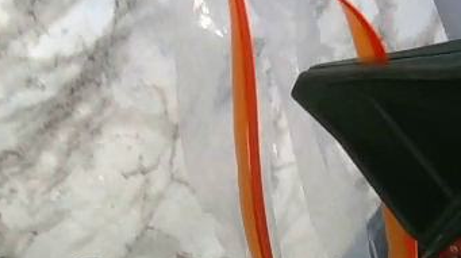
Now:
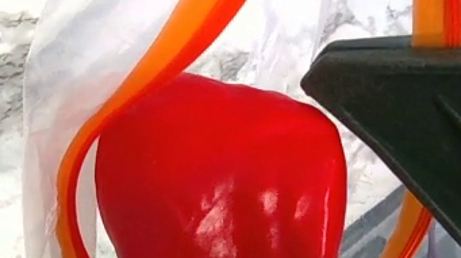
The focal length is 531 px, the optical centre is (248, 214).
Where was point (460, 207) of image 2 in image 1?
moved
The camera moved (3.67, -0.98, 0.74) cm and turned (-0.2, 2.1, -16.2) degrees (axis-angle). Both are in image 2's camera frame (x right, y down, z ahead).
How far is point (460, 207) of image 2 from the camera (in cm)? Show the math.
In image 1: it moved, so can't triangulate
Estimated depth ~ 15.0 cm
